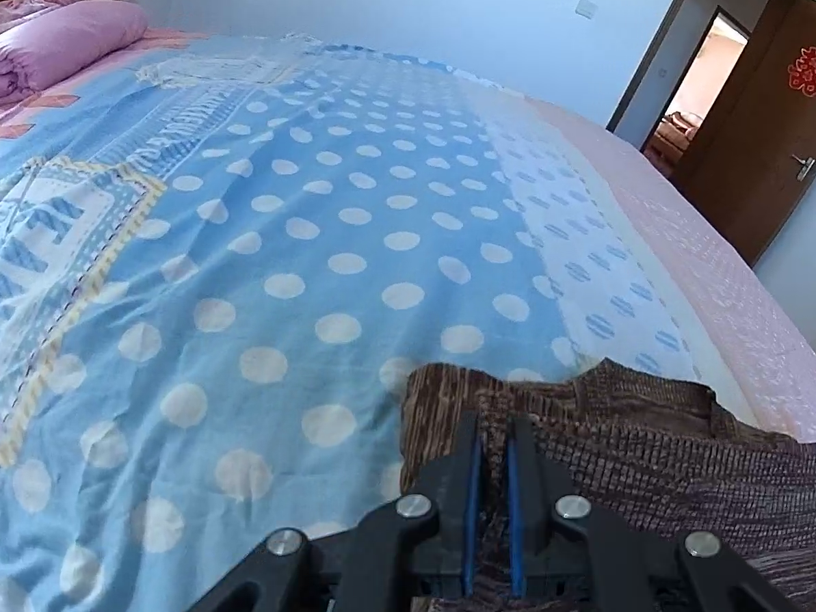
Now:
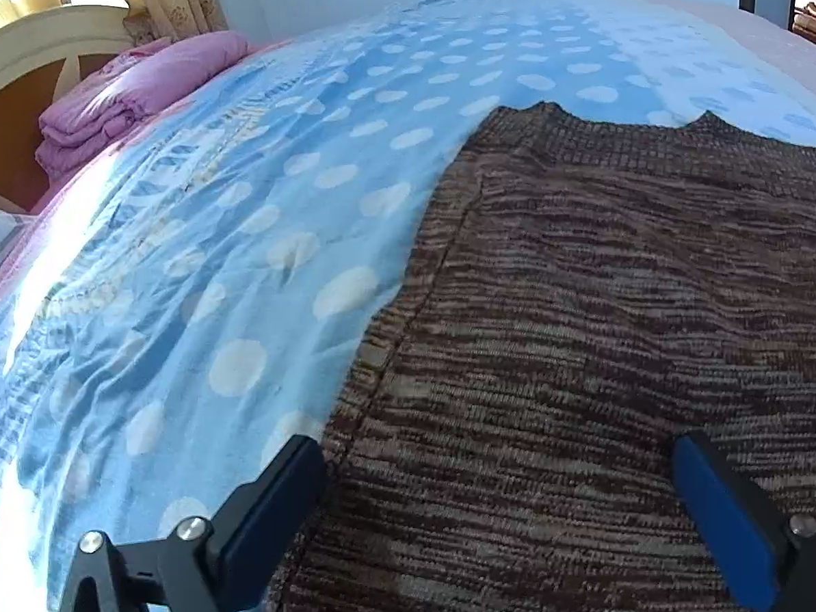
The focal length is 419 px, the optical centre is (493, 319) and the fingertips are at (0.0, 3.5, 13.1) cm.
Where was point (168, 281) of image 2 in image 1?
[94, 473]
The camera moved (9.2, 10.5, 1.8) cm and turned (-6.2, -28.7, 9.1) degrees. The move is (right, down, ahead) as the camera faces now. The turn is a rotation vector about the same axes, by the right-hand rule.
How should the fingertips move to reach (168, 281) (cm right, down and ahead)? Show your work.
In image 1: (94, 473)
Lens distortion: too large to triangulate
Depth by eye ≈ 19.3 cm
Right of the camera ≈ -19.3 cm
Down from the camera ≈ -2.3 cm
From the fingertips = (right, down, depth) - fingertips = (-19.3, -2.3, 19.3) - (0.0, 3.5, 13.1) = (-19.3, -5.8, 6.2) cm
Would closing now pinch that exact spot? no
